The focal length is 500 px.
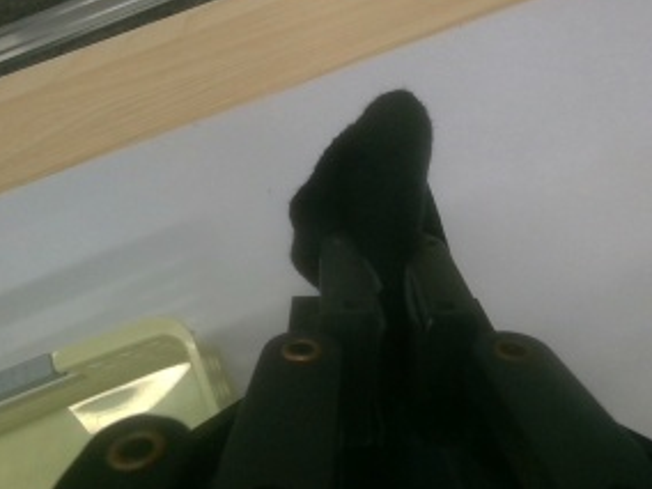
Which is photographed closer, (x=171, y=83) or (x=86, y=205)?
(x=86, y=205)

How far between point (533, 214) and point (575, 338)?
8.3cm

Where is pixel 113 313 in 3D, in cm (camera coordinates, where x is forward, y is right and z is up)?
(31.8, -13.5, -4.4)

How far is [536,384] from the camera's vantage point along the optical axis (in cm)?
6.4

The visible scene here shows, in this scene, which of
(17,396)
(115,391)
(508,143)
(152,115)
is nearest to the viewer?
(17,396)

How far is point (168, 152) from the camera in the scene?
1.106ft

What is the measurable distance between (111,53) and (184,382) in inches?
9.88

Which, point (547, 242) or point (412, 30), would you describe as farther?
point (412, 30)

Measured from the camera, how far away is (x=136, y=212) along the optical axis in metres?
0.330

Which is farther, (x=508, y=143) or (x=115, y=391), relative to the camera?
(x=508, y=143)

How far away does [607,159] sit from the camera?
33.3 cm

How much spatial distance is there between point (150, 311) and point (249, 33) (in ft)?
0.715

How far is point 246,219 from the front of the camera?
32.9cm

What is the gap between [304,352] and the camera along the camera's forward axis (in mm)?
73

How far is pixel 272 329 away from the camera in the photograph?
315 mm

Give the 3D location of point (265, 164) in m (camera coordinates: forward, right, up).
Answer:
(0.335, -0.041, 0.054)

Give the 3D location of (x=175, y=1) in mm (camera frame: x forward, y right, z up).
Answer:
(1147, -348, 564)

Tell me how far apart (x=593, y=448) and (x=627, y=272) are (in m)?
0.312

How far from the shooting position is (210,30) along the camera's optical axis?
378 millimetres

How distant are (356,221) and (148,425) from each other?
0.217ft

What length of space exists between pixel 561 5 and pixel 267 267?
0.282 metres

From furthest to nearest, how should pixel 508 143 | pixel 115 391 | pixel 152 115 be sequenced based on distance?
pixel 152 115
pixel 508 143
pixel 115 391

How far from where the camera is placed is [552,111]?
340 mm
